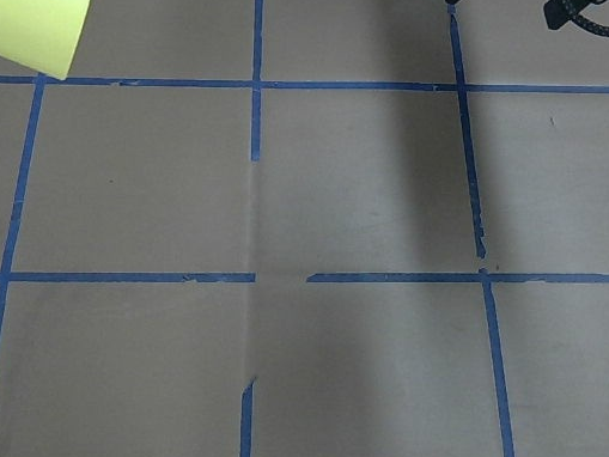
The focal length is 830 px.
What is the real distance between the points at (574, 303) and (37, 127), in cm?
61.0
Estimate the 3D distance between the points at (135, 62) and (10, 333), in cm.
33.9
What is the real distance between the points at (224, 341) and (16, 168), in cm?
30.2
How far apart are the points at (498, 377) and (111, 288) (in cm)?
39.3
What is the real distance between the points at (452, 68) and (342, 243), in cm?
26.6
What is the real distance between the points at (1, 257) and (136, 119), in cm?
20.8
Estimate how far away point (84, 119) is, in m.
0.937
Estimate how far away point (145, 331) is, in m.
0.820
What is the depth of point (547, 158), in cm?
93.9
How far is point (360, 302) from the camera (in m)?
0.842
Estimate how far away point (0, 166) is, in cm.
90.3
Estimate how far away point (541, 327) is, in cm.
84.0
